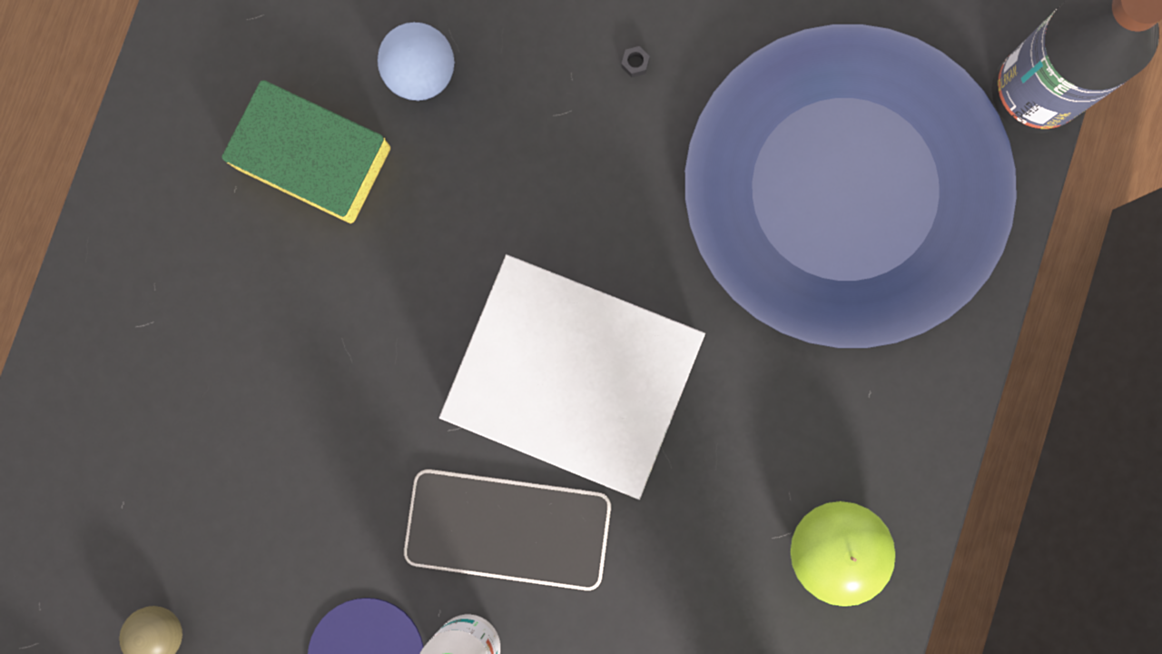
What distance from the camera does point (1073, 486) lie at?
1.473 m

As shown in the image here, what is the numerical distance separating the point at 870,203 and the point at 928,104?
87 mm

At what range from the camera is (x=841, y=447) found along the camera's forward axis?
0.853 meters

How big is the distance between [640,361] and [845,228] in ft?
0.648

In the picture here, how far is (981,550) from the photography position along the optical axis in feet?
5.290

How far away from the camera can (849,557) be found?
0.780m

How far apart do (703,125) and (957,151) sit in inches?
7.55

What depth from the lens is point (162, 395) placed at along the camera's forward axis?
0.874m

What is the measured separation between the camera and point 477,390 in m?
0.800

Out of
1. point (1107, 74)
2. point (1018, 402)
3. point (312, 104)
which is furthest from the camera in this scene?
point (1018, 402)

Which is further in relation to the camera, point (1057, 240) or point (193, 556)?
point (1057, 240)

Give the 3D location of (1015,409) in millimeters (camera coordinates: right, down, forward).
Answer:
(616, 117, 1629)

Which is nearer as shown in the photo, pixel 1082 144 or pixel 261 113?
pixel 261 113

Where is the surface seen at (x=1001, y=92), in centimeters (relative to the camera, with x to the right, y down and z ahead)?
(31.3, -17.5, 85.4)

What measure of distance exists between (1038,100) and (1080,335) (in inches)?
35.70

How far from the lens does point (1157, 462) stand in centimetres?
126.6

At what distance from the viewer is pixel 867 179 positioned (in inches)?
34.13
